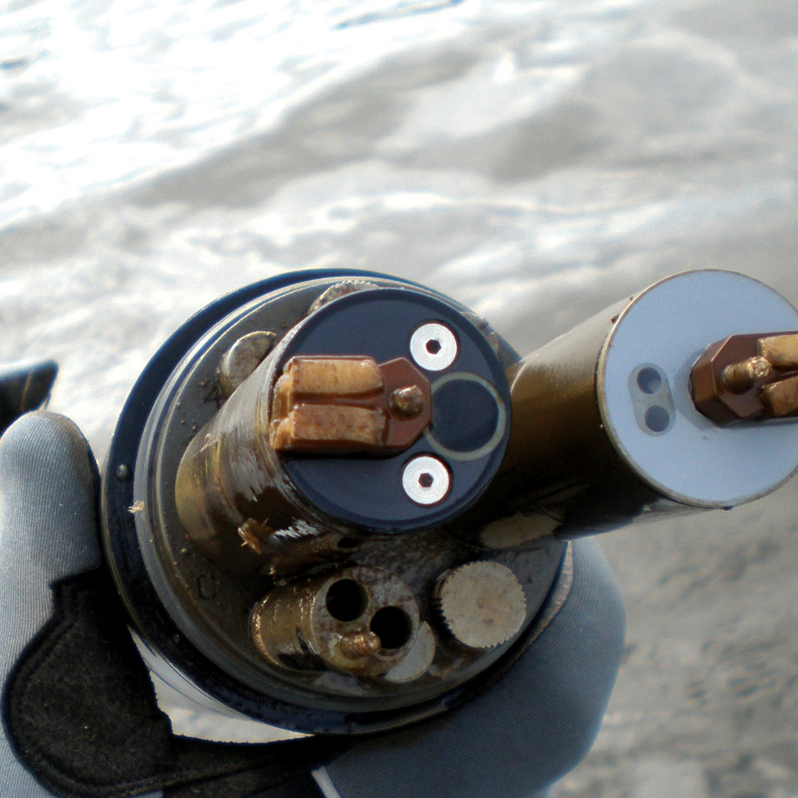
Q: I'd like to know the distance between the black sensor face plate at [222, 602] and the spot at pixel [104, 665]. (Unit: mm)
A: 38
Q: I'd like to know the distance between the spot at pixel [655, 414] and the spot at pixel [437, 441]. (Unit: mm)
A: 35
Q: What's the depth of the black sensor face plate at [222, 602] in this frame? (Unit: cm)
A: 23.2
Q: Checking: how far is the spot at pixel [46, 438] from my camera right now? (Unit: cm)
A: 25.3
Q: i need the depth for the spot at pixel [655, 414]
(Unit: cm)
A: 19.4
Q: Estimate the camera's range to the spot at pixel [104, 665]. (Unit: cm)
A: 25.7
